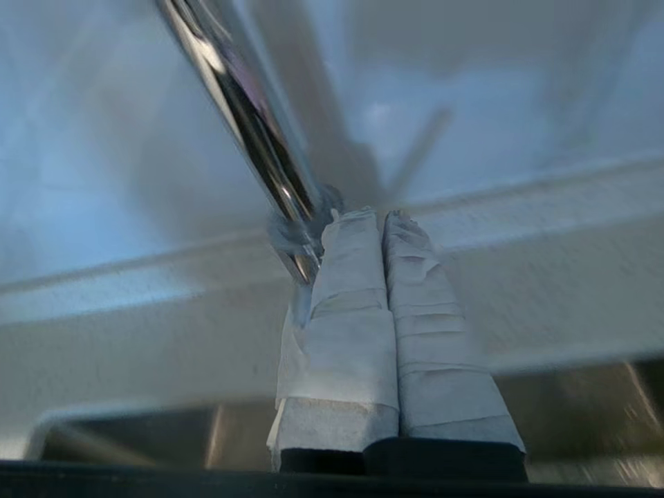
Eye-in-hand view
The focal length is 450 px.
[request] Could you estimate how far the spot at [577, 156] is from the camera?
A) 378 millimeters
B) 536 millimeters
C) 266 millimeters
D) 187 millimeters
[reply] C
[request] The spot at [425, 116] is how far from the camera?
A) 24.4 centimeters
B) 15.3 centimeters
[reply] A
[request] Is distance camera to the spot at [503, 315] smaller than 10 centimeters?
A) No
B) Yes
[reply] A
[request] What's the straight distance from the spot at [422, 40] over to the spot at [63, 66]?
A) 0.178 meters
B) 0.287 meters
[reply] A
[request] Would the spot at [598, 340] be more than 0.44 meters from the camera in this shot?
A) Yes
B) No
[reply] B
